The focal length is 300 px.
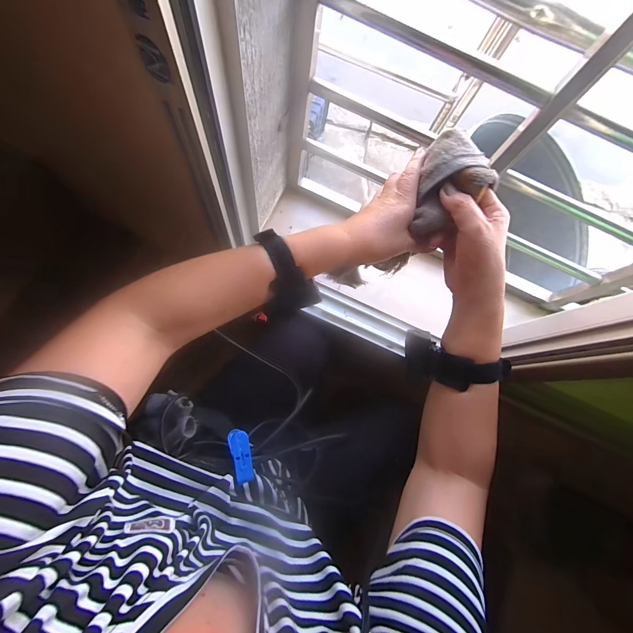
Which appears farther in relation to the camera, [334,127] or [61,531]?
[334,127]

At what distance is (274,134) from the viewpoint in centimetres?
47.5

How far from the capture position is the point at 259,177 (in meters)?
0.494

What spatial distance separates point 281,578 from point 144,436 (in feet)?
0.922

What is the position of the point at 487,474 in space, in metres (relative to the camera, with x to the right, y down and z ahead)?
(0.186, 0.171, 0.320)

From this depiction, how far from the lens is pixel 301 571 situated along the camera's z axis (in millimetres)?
275

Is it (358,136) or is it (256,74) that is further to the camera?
(358,136)

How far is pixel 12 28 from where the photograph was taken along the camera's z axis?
0.380 metres

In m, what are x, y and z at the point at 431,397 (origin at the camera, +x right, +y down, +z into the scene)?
(0.138, 0.098, 0.355)

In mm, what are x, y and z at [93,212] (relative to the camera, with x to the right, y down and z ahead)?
(-415, -193, 549)

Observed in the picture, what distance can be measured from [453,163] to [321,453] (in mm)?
475

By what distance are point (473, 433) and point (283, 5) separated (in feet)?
1.739

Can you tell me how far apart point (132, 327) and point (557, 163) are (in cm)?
192.5

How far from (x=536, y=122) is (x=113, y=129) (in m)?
0.660

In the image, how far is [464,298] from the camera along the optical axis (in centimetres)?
32.0

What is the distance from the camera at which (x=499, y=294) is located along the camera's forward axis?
11.65 inches

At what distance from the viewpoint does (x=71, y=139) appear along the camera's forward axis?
0.480 meters

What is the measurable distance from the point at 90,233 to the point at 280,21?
0.479 metres

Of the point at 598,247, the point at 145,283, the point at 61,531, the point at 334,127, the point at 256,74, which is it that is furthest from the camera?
the point at 334,127

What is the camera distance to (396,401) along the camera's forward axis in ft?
1.711

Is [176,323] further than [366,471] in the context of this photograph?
No

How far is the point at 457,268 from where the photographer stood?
0.320 metres

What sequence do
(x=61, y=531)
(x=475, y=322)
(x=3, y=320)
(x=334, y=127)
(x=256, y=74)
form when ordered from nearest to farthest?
(x=61, y=531)
(x=475, y=322)
(x=256, y=74)
(x=3, y=320)
(x=334, y=127)
